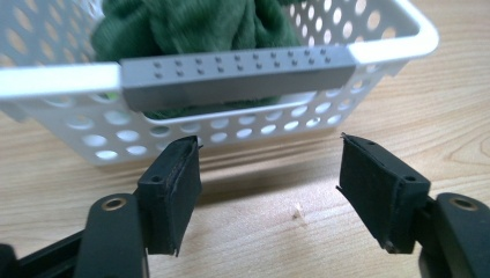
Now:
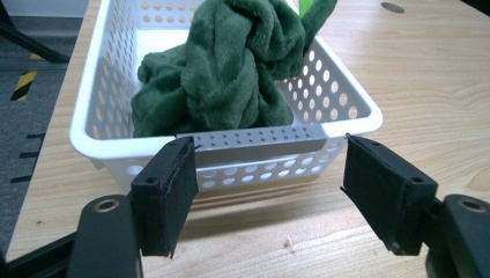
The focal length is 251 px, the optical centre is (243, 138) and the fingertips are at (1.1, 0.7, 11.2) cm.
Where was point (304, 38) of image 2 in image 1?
out of view
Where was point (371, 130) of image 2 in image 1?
[422, 53]
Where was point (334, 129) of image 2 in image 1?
[367, 51]
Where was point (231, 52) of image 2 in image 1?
out of view
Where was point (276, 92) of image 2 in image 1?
[280, 13]
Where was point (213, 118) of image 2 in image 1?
[187, 44]
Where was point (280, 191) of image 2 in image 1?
[286, 149]
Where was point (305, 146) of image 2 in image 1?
[323, 78]
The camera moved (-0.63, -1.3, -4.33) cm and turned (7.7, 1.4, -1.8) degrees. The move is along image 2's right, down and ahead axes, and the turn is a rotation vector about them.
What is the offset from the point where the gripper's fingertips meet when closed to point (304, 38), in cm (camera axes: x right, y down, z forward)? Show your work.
Match in image 1: out of view, so can't triangulate
Estimated depth ≈ 19.2 cm
Right of the camera = (x - centre x) · depth / focal length = (304 - 243) · 19.2 / 251 = 4.7 cm
Down from the camera = (y - centre y) · depth / focal length = (38 - 138) · 19.2 / 251 = -7.6 cm
Offset = (right, down, depth) - fingertips = (4.7, -7.6, 19.2) - (1.1, 0.7, 11.2) = (3.6, -8.3, 8.0) cm
Would closing now pinch that exact spot? no
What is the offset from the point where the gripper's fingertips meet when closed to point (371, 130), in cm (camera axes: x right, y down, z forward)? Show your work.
Match in image 1: (422, 53)
Lens distortion: small
Without the rotation = (422, 53) rotated by (-7.7, -1.4, 1.8) degrees = (409, 95)
Parallax in x = 409 - 371 = 38 px
Pixels from centre = 409 - 243 = 166 px
Depth = (focal length · move right - pixels from centre · move ahead) / parallax = (251 · (-0.63) - 166 · (-4.33)) / 38 = (-158.13 - (-718.78)) / 38 = 560.65 / 38 = 14.8 cm
Right of the camera = (x - centre x) · depth / focal length = (371 - 243) · 14.8 / 251 = 7.5 cm
Down from the camera = (y - centre y) · depth / focal length = (130 - 138) · 14.8 / 251 = -0.5 cm
Offset = (right, down, depth) - fingertips = (7.5, -0.5, 14.8) - (1.1, 0.7, 11.2) = (6.4, -1.2, 3.6) cm
Would closing now pinch that exact spot? no
